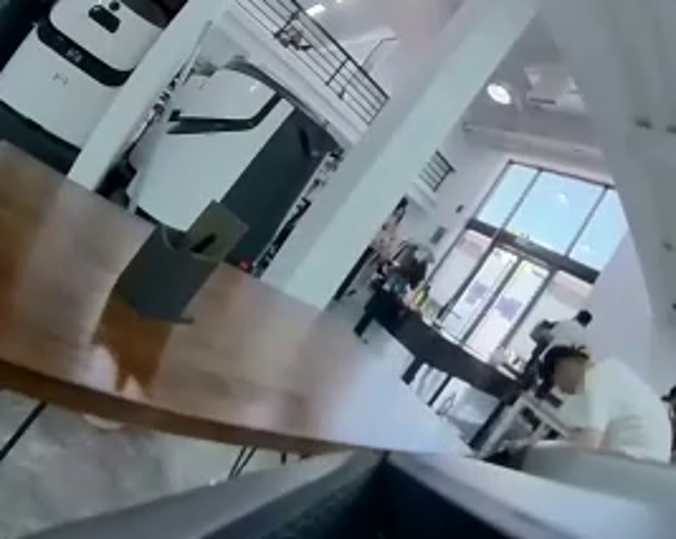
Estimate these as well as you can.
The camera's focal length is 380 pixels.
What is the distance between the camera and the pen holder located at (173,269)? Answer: approx. 18.3 in
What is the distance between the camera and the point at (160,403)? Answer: approx. 13.2 in
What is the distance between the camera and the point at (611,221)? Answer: approx. 216.9 in
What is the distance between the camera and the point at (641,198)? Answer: approx. 103.6 in
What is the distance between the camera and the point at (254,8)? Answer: approx. 219.3 in
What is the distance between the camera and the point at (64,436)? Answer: approx. 38.9 in
